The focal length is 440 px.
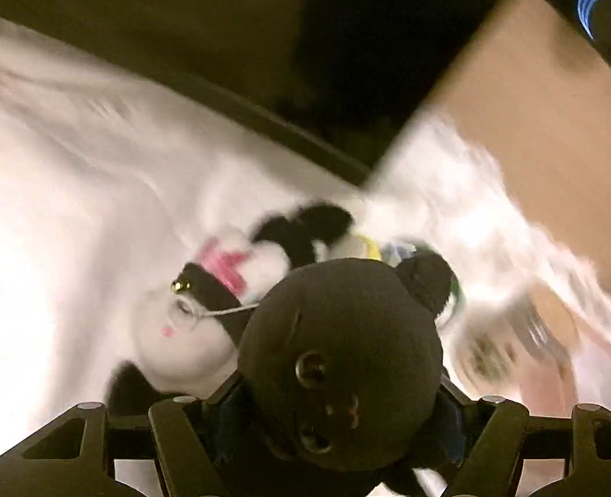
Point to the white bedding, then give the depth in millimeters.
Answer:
(15, 216), 182 millimeters

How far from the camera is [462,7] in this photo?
0.722 feet

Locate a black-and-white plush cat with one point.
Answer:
(213,298)

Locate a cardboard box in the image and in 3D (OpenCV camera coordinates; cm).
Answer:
[557,82], at (24.0, -16.6, 35.5)

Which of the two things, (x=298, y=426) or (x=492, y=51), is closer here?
(x=298, y=426)

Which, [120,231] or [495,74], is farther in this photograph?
[495,74]

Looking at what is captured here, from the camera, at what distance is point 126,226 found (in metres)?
0.219

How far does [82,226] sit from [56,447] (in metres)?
0.149

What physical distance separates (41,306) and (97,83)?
0.164 metres

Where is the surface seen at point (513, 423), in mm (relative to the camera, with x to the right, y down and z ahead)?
(45, 37, 82)

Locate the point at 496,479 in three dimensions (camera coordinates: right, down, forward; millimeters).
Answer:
(33, 40, 63)

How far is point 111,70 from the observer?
264 millimetres

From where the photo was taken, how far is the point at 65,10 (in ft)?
0.732

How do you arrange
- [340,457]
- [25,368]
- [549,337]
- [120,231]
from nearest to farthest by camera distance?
[340,457], [25,368], [120,231], [549,337]

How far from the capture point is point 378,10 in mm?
227

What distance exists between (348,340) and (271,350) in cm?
2.1

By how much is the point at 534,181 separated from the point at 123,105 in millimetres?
399

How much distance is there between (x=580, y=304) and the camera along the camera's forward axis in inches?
19.10

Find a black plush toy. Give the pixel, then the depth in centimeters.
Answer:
(341, 345), 10.6 centimeters

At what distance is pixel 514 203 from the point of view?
43.8 cm

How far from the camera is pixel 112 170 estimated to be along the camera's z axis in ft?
0.773
